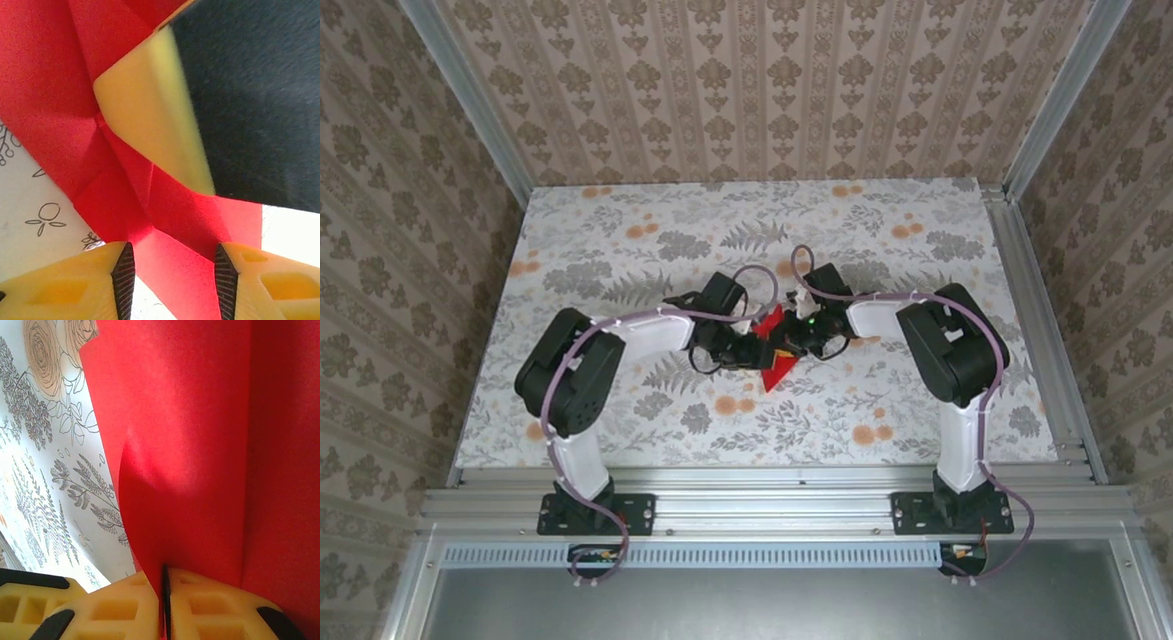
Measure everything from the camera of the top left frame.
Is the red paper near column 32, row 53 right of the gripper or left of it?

The red paper near column 32, row 53? left.

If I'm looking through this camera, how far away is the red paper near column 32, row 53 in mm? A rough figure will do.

Around 78 mm.

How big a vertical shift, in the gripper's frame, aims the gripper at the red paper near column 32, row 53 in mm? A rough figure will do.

58 mm up in the tool frame.

